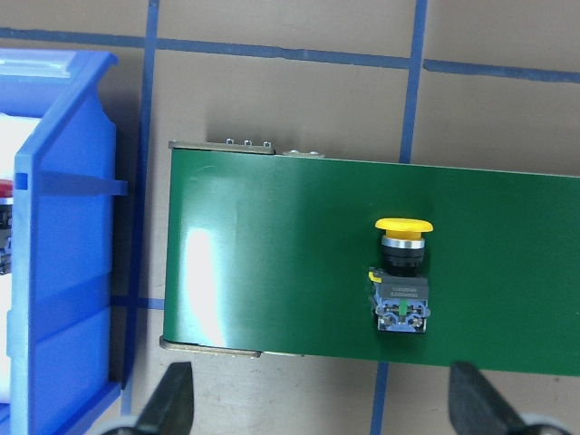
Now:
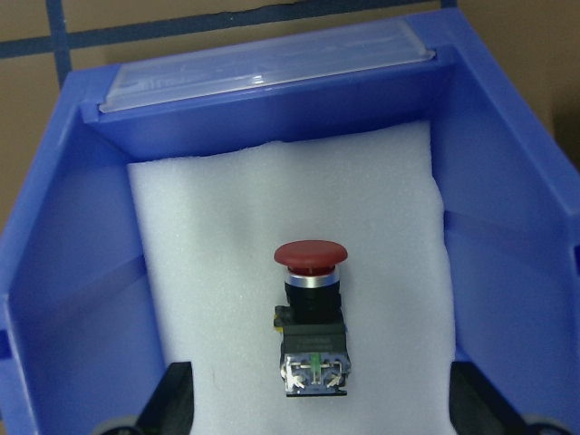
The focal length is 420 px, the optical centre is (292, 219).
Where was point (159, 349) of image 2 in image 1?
out of view
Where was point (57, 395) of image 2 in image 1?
out of view
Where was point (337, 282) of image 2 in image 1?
[4, 204]
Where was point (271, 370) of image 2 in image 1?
out of view
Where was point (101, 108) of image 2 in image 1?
out of view
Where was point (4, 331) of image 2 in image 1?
out of view
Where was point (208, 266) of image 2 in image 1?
out of view
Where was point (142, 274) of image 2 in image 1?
out of view
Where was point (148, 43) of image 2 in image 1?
out of view
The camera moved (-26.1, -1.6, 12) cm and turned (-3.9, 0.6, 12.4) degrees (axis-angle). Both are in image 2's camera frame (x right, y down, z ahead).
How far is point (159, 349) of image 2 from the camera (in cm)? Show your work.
In image 1: out of view, so can't triangulate
Depth ≈ 24.6 cm
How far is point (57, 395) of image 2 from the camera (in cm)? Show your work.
In image 1: out of view, so can't triangulate
Depth ≈ 15.4 cm
